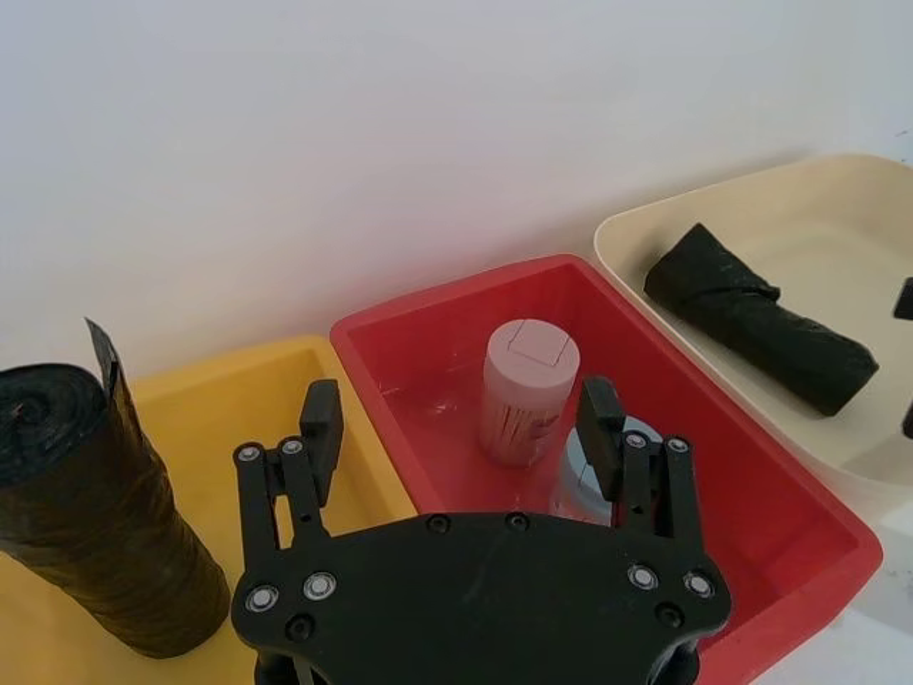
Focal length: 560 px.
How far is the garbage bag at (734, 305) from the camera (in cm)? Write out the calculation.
Actual size ~ 17.0 cm
Edges: (666, 254), (854, 395)
Size in pixels = sqrt((854 - 666)**2 + (395 - 254)**2) = 235 px
Depth = focal length * actual size / size in pixels = 560 * 17.0 / 235 = 40.5 cm
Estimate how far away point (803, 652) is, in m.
0.29
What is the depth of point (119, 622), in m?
0.23
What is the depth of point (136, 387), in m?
0.30
